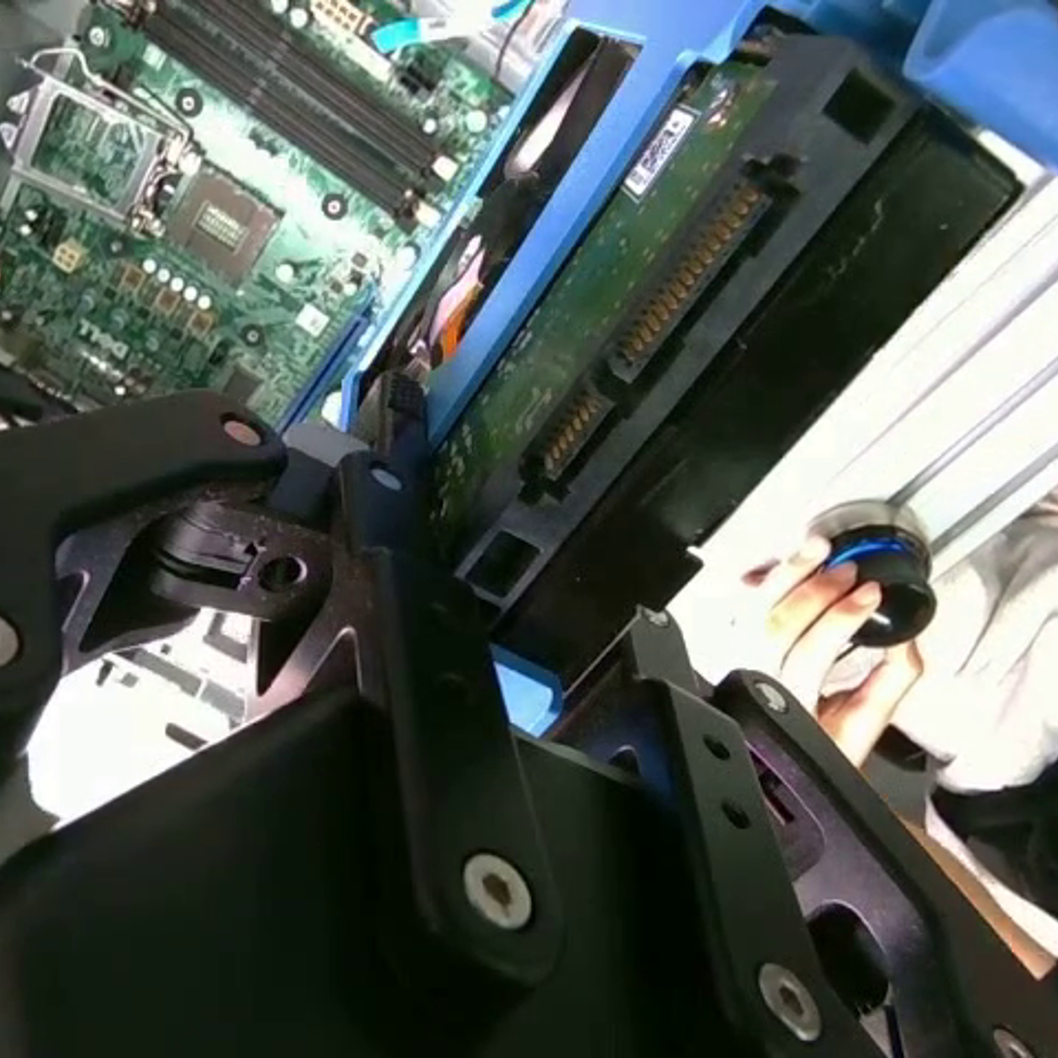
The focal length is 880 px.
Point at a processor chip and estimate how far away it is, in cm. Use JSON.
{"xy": [223, 225], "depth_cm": 39.8}
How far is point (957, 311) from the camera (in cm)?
41.1
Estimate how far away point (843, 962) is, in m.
0.100
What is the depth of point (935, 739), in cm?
80.0
